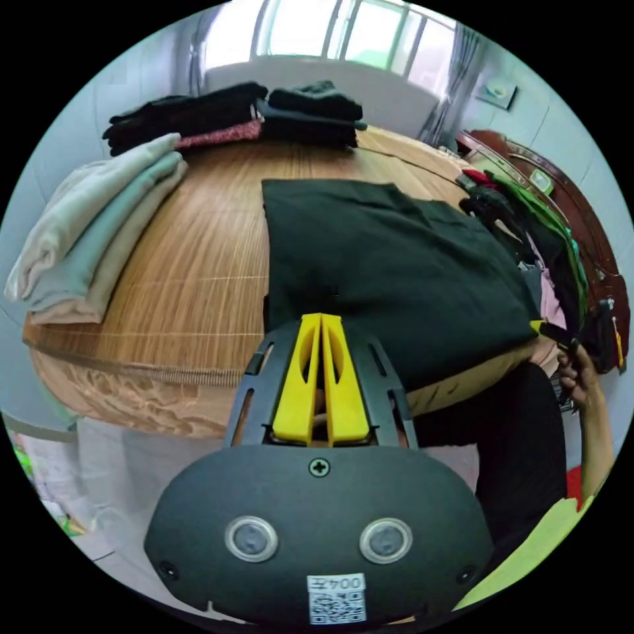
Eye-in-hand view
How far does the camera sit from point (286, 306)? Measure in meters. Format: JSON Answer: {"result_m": 0.180}
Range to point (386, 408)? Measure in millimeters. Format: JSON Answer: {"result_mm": 68}
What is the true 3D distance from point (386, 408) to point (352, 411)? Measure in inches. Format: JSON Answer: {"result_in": 0.5}
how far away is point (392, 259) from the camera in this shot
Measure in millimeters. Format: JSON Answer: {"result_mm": 234}
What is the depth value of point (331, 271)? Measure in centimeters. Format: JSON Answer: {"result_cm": 20.5}
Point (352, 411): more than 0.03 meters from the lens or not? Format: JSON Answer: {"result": true}
